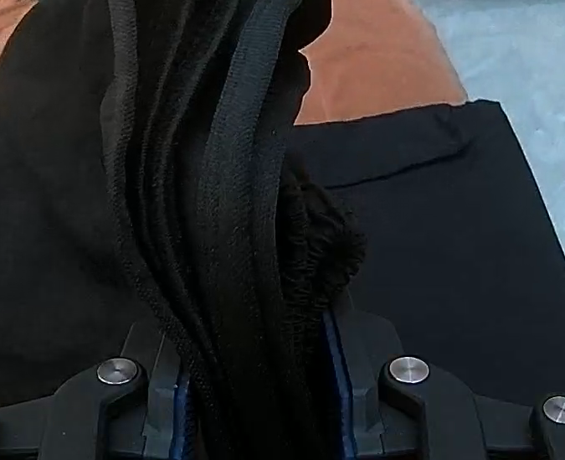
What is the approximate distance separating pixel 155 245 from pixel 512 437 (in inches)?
2.49

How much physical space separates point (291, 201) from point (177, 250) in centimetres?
2.3

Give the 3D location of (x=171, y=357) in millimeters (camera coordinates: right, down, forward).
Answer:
(-18, 21, 85)

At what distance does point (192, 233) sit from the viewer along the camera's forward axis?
0.084 meters

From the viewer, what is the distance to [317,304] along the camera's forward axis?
0.320 feet

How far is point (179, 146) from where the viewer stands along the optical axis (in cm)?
8.4

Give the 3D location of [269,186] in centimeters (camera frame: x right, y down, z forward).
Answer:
(-0.2, -0.7, 8.4)

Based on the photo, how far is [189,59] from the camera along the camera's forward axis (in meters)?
0.085

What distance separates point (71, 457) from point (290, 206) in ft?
0.181

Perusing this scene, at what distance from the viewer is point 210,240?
80mm

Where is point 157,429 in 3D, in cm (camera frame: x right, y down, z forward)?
(-1.8, 3.0, 7.5)

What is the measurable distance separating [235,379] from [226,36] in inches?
2.23

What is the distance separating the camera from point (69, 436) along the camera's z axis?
67 mm

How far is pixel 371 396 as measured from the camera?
0.078 metres

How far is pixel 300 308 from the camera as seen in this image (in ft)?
0.308

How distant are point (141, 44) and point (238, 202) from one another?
0.112 feet

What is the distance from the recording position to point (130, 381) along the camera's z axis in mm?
79
